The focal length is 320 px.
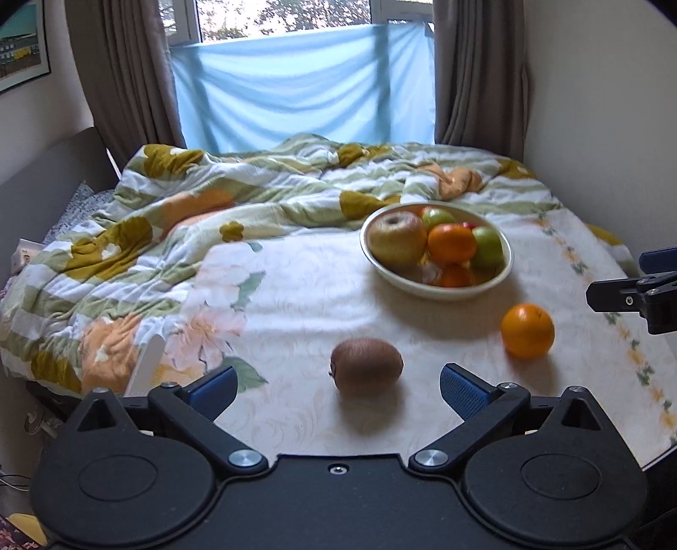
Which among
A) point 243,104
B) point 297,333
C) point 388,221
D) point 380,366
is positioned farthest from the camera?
point 243,104

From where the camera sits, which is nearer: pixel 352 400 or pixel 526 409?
pixel 526 409

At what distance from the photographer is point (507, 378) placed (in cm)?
26.4

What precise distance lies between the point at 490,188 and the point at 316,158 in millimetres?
626

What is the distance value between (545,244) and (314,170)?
2.767 feet

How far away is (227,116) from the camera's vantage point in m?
1.329

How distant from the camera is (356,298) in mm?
353

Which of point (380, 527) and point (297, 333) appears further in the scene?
point (297, 333)

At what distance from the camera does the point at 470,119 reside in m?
1.216

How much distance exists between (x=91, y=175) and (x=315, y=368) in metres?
1.516

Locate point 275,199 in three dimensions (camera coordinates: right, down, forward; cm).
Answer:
(-19.1, -28.7, 90.5)

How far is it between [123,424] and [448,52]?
1.540 metres

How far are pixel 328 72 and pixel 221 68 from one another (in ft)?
1.727

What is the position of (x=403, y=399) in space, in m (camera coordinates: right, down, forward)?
(0.056, 0.090, 0.262)

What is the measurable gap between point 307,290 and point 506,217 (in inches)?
27.92

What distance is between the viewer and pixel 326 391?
27.3 cm

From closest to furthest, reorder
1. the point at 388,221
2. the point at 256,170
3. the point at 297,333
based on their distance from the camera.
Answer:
the point at 297,333 → the point at 388,221 → the point at 256,170

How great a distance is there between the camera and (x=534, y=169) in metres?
1.144

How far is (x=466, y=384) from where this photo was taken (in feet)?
0.363

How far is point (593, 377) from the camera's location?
0.803 feet

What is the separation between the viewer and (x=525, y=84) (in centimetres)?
97.5

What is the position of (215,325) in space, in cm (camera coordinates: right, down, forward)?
(-13.9, 3.4, 33.7)

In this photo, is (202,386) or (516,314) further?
(516,314)
